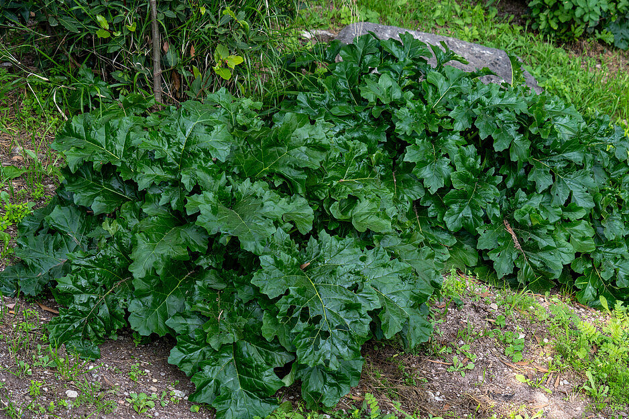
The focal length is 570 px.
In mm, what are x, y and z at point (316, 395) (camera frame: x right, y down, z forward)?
(8, 795, 2451)

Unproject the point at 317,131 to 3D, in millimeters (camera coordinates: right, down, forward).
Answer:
(16, -403, 2934)

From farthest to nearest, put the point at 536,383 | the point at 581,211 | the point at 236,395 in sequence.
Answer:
the point at 581,211 > the point at 536,383 > the point at 236,395

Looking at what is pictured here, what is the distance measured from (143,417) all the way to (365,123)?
6.69 feet

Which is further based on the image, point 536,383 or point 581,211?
point 581,211

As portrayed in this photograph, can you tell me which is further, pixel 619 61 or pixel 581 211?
pixel 619 61

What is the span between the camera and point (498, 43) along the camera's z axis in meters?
5.89

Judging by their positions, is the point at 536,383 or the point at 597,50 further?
the point at 597,50

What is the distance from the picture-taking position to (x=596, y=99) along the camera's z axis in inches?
205

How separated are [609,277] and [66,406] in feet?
9.97

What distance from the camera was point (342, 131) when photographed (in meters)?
3.42

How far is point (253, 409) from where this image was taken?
7.61 feet

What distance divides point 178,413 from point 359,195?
129cm

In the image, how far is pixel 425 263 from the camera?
2826 millimetres

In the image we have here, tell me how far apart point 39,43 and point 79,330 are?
2.24 m

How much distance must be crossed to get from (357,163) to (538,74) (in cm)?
311

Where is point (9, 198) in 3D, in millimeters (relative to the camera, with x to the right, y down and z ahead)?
(-1647, -58, 3127)

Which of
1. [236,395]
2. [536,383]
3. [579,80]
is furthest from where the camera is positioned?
[579,80]

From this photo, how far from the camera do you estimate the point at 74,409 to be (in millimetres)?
2197

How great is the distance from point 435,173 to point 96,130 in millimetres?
1844

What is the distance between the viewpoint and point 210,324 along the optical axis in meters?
2.44

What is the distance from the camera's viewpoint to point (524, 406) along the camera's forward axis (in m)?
2.67

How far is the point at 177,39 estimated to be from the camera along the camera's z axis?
11.9ft
